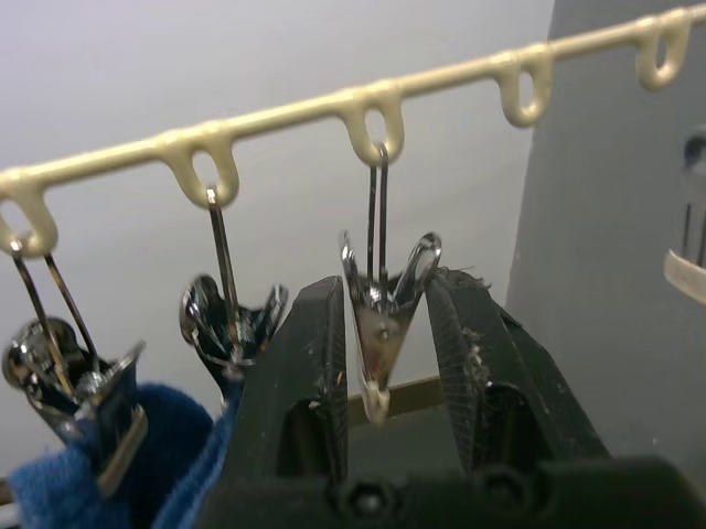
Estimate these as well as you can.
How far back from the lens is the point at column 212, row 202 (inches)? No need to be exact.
5 inches or so.

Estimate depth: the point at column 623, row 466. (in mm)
It's 51 millimetres away.

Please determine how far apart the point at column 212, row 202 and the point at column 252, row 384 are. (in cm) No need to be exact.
7 centimetres or so.

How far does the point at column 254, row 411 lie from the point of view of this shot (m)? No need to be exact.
The camera is 0.07 metres from the point at column 254, row 411.

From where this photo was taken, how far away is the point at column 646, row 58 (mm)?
Maybe 130 millimetres.

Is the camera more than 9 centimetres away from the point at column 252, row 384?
Nope.

